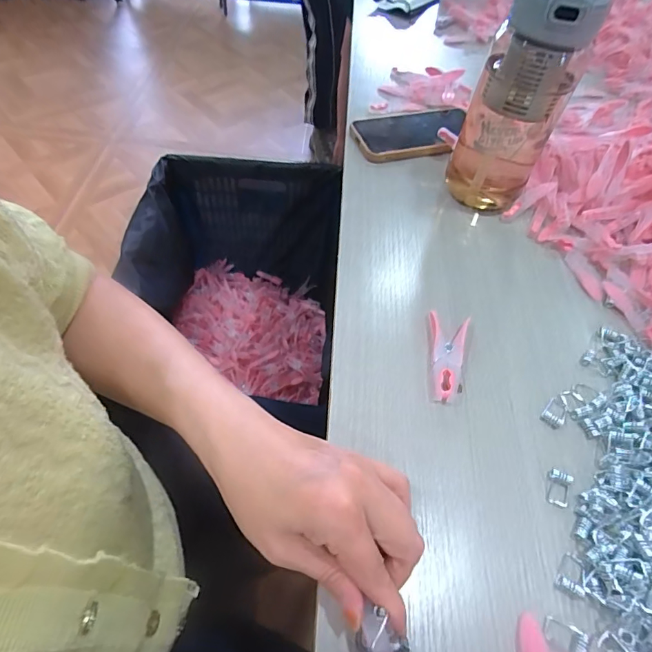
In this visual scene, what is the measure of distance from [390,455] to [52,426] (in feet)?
0.67

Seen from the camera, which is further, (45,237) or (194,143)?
(194,143)

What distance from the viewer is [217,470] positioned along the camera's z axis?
0.815ft

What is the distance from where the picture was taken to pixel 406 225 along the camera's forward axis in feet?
1.42

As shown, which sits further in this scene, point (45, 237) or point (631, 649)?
point (45, 237)

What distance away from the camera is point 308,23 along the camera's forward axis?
1.47m

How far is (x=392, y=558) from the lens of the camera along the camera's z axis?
0.23 meters

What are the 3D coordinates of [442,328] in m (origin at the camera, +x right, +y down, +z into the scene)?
(0.097, 0.002, 0.360)

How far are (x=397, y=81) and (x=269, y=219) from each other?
0.61 m

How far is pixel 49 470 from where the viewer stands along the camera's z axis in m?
0.21

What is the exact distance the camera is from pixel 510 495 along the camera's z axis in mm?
292

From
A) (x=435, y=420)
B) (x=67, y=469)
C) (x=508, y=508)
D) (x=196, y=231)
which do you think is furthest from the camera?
(x=196, y=231)

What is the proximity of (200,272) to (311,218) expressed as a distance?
0.35 metres

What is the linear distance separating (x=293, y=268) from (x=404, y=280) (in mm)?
881

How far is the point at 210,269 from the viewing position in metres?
1.24

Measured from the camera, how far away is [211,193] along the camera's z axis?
112.7 cm

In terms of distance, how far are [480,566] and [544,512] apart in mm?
59

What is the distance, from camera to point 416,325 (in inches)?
14.69

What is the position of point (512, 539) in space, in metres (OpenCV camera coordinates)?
(0.118, 0.136, 0.276)

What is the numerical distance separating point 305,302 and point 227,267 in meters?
0.25

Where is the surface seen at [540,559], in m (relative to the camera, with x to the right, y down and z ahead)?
(0.132, 0.144, 0.269)

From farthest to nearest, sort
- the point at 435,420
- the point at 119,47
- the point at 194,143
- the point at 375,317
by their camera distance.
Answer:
1. the point at 119,47
2. the point at 194,143
3. the point at 375,317
4. the point at 435,420

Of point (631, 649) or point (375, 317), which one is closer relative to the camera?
point (631, 649)
